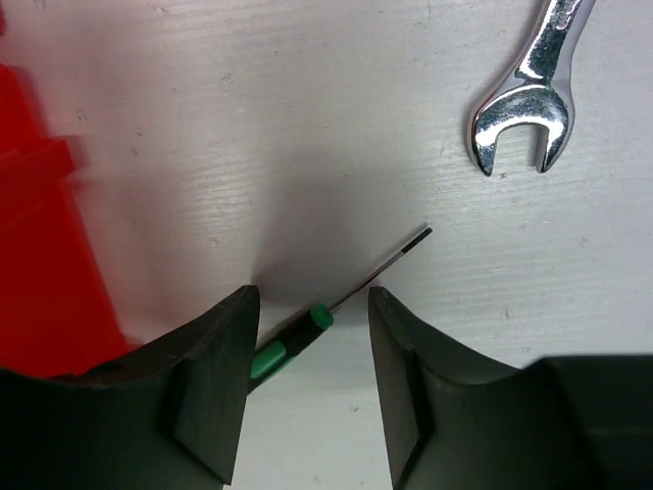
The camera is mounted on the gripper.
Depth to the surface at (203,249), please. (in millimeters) 144
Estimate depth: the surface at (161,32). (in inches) 4
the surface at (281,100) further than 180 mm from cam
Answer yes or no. No.
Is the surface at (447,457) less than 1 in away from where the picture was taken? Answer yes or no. No.
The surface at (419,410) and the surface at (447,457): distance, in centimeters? 1
